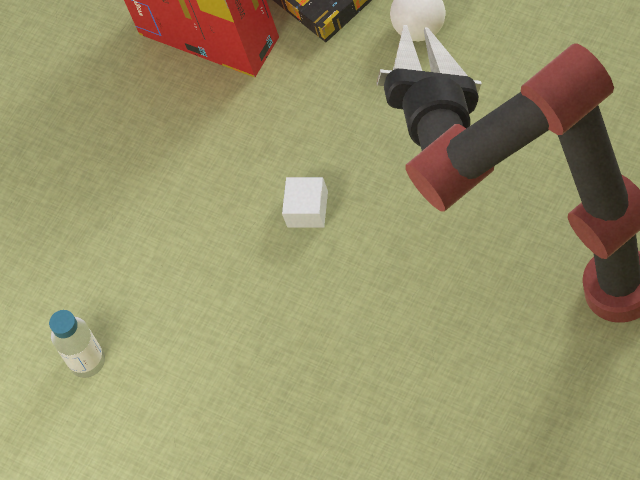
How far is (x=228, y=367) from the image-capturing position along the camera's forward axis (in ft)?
8.752

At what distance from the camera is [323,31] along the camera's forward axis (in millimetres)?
2828

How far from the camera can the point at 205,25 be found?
278.0 centimetres

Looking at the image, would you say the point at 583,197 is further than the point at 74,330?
No

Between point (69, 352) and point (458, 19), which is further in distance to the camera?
point (458, 19)

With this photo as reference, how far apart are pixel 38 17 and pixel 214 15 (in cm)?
30.9

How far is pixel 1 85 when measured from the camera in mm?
2905

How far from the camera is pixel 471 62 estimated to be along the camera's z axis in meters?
2.800

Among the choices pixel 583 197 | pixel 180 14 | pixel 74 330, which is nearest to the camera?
pixel 583 197

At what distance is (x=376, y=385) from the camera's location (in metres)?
2.624

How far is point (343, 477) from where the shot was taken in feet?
8.463

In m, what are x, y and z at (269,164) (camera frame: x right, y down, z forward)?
(-0.061, -0.091, 2.784)

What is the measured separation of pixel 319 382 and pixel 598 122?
509 mm

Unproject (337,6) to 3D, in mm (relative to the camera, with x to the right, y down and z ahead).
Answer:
(22, -288, 2832)

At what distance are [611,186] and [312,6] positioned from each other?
1.944 feet

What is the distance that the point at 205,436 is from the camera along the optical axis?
263.2 cm

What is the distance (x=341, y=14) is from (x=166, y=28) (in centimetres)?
21.7

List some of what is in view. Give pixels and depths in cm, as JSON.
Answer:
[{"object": "ball", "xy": [417, 16], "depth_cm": 277.3}]
